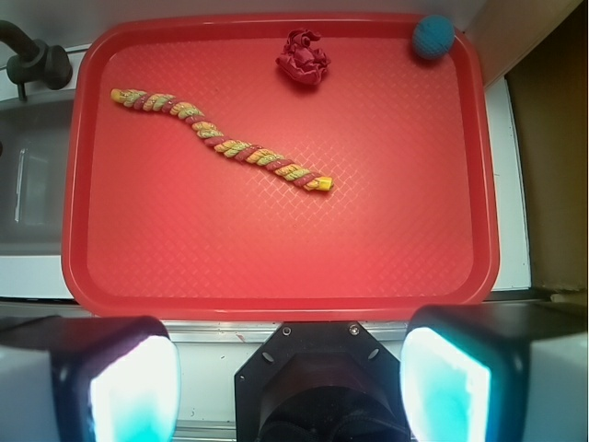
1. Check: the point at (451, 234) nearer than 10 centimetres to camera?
nope
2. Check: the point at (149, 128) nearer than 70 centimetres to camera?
yep
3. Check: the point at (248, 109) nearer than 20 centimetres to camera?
nope
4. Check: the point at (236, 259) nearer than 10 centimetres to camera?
nope
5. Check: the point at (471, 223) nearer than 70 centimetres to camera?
yep
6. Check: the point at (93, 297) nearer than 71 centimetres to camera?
yep
